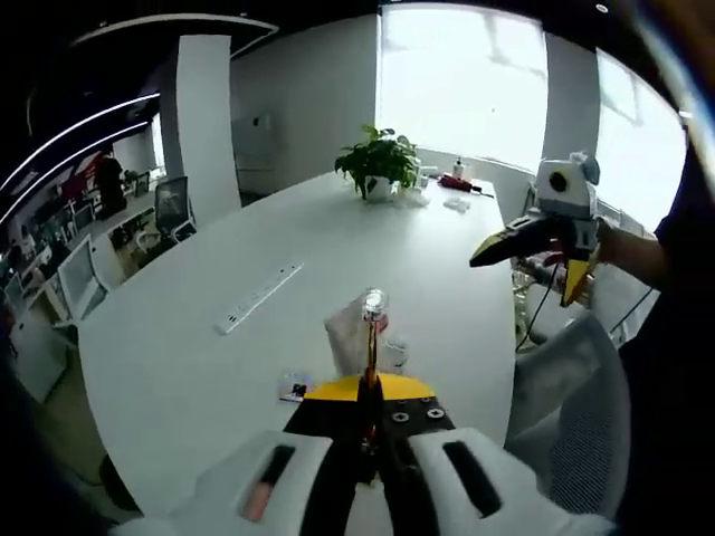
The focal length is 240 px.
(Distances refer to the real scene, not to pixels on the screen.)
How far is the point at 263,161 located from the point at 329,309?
3.245 m

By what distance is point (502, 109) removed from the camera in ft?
5.165

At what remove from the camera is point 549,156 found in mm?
1524

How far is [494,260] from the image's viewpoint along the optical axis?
0.231 metres

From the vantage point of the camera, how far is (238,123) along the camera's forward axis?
274.2cm

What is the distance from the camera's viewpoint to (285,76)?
215.5 centimetres

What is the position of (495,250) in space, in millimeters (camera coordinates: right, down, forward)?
(146, -19, 228)

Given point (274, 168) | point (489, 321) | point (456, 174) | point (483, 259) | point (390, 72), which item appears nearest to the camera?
point (483, 259)

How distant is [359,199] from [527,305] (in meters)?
1.032

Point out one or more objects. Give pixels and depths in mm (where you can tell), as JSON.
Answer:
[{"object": "white tabletop", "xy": [201, 346], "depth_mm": 399}, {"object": "skincare bottles", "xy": [374, 303]}]

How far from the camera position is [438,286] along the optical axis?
576 millimetres

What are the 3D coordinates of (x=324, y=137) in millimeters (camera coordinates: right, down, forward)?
(-440, -1544, 2466)

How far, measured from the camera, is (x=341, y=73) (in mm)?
1955

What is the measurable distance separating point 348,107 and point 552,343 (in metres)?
2.718

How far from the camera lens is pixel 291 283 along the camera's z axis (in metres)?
0.580

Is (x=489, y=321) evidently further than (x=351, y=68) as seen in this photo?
No

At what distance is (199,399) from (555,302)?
154.0 centimetres

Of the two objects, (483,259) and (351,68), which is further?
(351,68)
